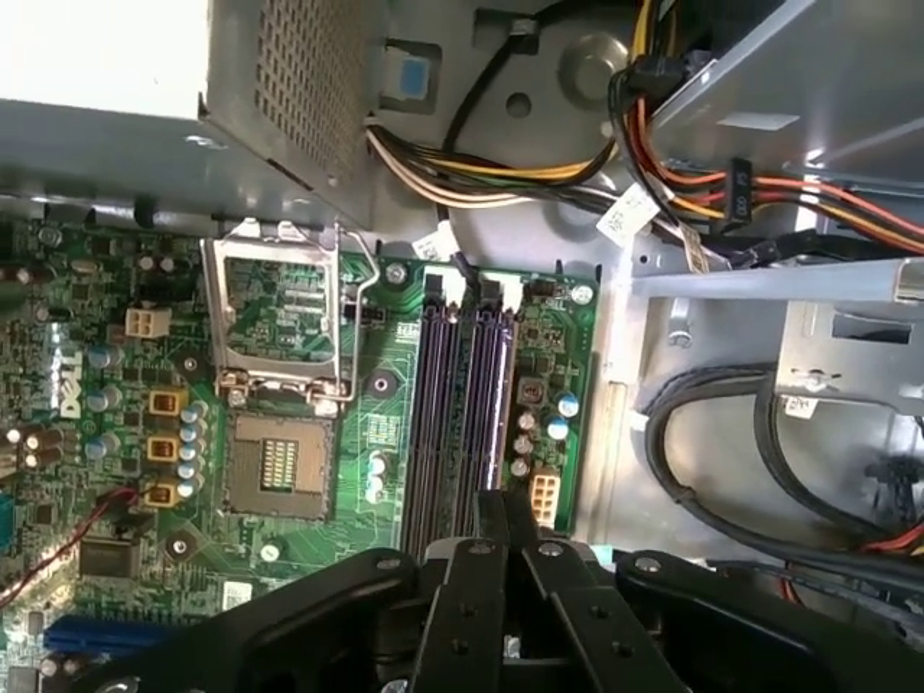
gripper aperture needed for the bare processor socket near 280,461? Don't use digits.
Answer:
Four centimetres
